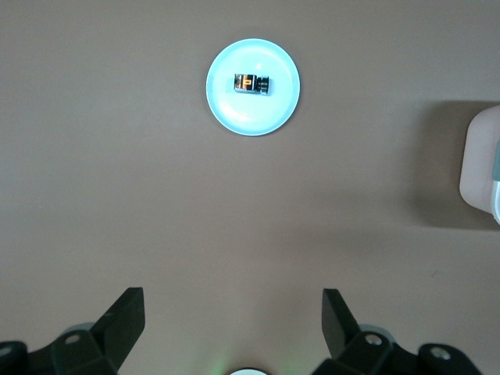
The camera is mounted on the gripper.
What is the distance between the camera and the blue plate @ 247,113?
The camera is 0.61 meters from the blue plate @ 247,113.
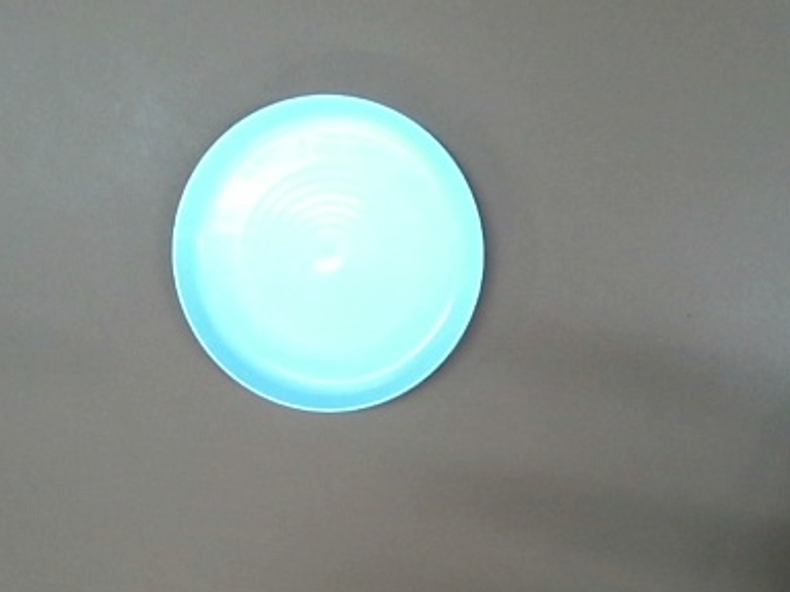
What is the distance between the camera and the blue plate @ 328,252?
The camera is 0.48 meters from the blue plate @ 328,252.
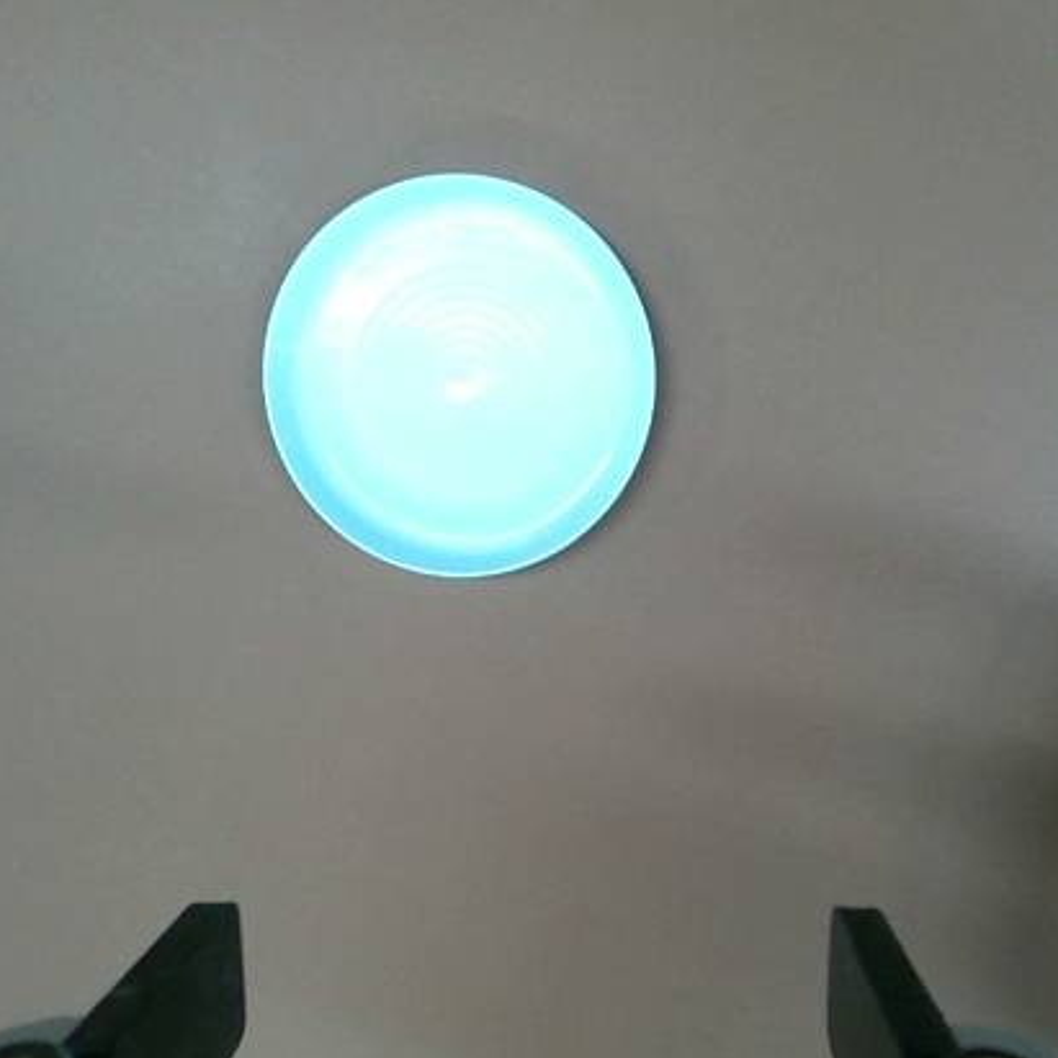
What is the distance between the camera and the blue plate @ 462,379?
The camera is 0.48 meters from the blue plate @ 462,379.
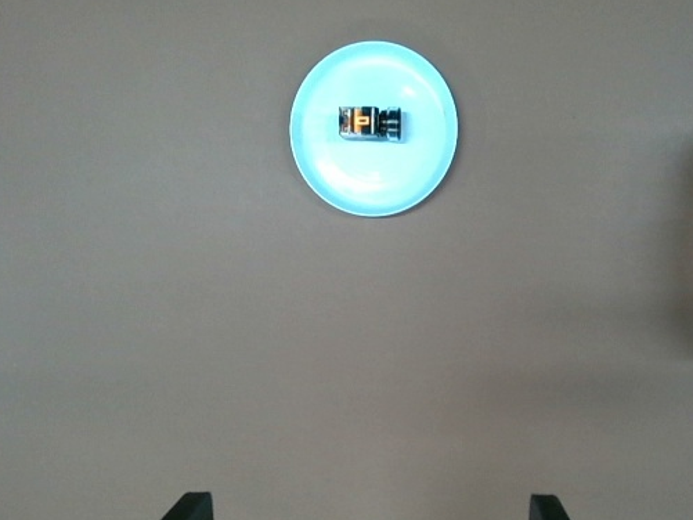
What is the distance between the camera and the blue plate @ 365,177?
The camera is 0.61 meters from the blue plate @ 365,177.
